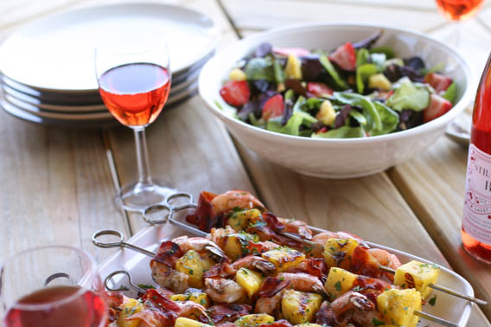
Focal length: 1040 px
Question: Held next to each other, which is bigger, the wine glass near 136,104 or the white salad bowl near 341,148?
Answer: white salad bowl

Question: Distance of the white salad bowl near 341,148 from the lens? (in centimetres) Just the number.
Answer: 102.1

